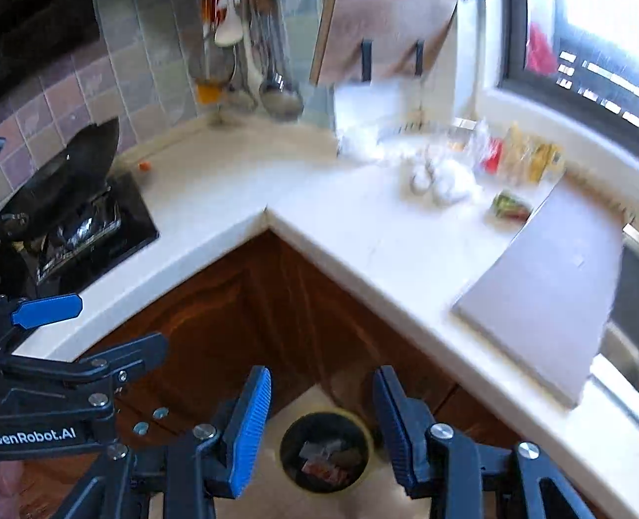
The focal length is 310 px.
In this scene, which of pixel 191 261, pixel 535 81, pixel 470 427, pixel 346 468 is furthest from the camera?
pixel 346 468

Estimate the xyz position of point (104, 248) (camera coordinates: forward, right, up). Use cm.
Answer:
(41.2, -35.7, 2.9)

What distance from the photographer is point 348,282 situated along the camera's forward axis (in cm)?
33.9

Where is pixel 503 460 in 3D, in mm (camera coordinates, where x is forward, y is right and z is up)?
(59, 52, -54)

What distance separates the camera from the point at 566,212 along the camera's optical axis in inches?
14.42

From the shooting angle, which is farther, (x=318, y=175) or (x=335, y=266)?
(x=318, y=175)

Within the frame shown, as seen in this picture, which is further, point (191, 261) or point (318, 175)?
point (318, 175)

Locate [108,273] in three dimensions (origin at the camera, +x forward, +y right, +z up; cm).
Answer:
(37.1, -31.3, -1.2)

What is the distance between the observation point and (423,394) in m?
0.343

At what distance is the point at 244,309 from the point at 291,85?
436 mm

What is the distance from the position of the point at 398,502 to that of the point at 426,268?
2.593 ft

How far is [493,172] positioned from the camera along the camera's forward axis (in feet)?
1.427

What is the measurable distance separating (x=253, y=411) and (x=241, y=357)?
0.566 metres

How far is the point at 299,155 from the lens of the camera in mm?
551

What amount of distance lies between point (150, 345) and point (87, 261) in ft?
1.337

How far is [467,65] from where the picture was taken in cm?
49.6

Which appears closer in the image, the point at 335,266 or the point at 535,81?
the point at 335,266

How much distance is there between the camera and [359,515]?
645mm

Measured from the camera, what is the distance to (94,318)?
31.5 cm

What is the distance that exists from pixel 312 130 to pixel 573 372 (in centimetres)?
55.7

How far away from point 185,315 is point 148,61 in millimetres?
686

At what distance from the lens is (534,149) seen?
41.3 cm

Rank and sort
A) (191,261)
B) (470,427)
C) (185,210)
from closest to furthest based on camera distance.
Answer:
1. (470,427)
2. (191,261)
3. (185,210)
